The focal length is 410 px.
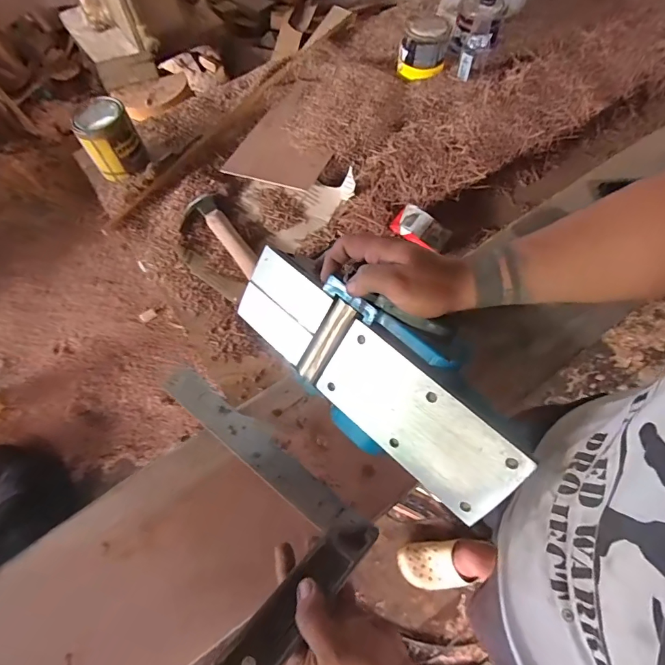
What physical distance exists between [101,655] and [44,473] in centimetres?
108.7

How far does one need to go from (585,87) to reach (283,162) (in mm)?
692

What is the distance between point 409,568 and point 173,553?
87.6 centimetres

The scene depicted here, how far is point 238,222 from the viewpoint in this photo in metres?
0.780

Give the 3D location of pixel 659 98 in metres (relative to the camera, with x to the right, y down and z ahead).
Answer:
(0.761, -0.545, 0.950)

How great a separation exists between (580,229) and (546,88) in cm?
73.0

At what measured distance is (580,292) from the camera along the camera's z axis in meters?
0.378

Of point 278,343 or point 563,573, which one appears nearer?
point 563,573

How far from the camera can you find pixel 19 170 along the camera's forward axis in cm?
200.3

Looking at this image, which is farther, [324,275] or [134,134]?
[134,134]

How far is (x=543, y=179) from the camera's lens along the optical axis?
83.5 cm

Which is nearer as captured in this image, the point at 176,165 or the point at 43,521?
the point at 176,165

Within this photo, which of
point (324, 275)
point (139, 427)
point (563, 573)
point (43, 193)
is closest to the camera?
point (563, 573)

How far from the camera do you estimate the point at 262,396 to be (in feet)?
1.786

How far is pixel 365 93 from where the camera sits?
0.892m

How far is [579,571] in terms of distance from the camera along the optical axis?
0.974 feet

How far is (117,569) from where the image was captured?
466 millimetres

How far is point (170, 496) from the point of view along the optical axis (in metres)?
0.504

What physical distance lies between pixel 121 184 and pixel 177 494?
25.05 inches

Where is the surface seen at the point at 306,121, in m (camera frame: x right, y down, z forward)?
(-0.056, -0.452, 0.874)

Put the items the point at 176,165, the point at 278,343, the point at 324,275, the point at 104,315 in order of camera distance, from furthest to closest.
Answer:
the point at 104,315 → the point at 176,165 → the point at 278,343 → the point at 324,275

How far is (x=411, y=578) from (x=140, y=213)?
1.159 metres

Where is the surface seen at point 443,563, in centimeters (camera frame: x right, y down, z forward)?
(31.5, 66.0, 116.4)
